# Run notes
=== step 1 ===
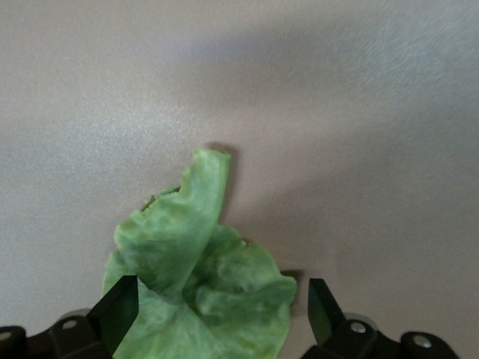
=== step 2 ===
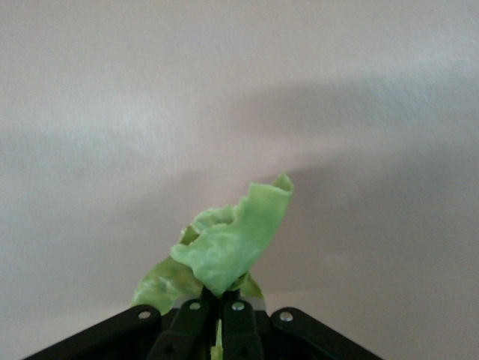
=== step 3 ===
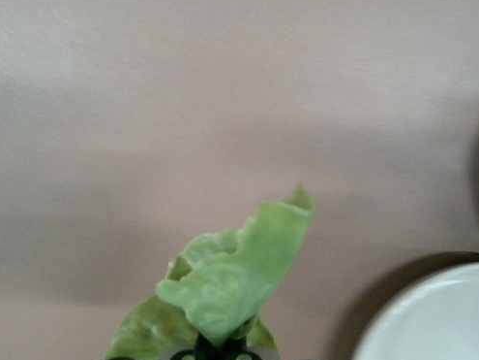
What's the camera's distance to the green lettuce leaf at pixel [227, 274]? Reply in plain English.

I'd estimate 12.2 cm.

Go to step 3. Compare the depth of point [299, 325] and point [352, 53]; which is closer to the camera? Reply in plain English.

That would be point [352, 53].

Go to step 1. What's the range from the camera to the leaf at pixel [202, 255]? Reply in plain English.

I'd estimate 14.7 cm.

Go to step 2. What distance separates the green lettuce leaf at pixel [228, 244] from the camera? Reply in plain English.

Depth: 12.8 cm.

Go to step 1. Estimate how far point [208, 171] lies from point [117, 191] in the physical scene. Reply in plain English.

Somewhere around 5.0 cm.

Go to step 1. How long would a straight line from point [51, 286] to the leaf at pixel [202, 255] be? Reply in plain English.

I'd say 8.9 cm.

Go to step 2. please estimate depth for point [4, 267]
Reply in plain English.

22.4 cm from the camera.

